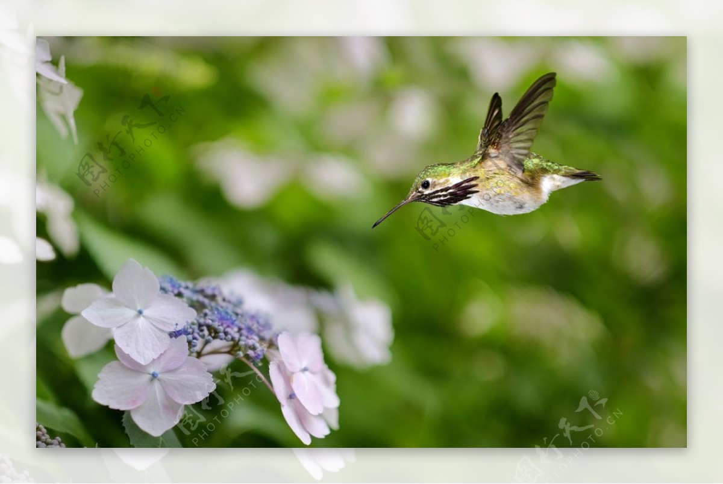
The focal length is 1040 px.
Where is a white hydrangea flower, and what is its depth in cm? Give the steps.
Position in the image: (155, 387)
Edges: (93, 394), (212, 378)
Size in the image = sqrt((212 - 93)^2 + (394 - 378)^2) = 120 px
Actual size: about 3.9 cm
Distance from the camera = focal length * actual size / size in the image = 1040 * 3.9 / 120 = 33.8 cm
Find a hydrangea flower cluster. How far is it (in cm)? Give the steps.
Position in the image: (191, 350)
Edges: (62, 304), (338, 398)
Size in the image = sqrt((338 - 62)^2 + (398 - 304)^2) = 292 px
Actual size: about 9.4 cm
Distance from the camera = focal length * actual size / size in the image = 1040 * 9.4 / 292 = 33.5 cm
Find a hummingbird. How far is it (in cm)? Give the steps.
Position in the image: (499, 163)
Edges: (372, 226), (556, 81)
Size in the image = sqrt((556 - 372)^2 + (226 - 81)^2) = 234 px
Actual size: about 8.3 cm
Distance from the camera = focal length * actual size / size in the image = 1040 * 8.3 / 234 = 36.9 cm
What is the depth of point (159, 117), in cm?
38.2
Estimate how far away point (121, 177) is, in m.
0.38
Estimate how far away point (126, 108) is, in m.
0.38
